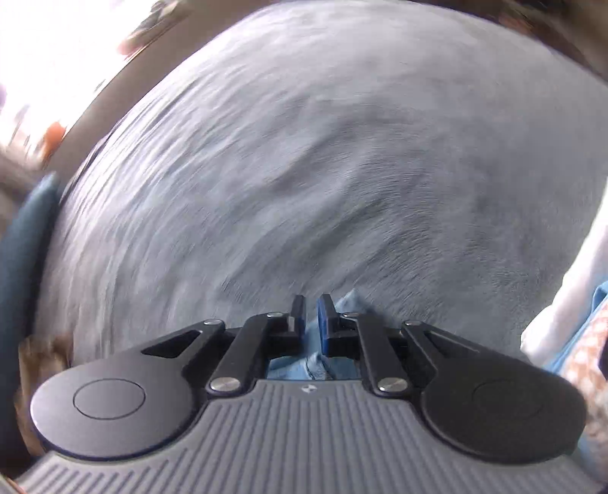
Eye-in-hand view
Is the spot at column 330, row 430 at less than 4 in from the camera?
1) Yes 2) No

1

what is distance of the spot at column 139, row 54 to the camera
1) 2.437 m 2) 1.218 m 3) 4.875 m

2

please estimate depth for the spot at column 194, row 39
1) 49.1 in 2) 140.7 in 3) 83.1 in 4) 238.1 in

1

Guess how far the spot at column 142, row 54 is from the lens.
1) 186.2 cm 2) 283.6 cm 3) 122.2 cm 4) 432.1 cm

3

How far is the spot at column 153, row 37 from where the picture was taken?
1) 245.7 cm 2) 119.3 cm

2

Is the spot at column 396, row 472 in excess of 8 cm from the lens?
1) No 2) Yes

1

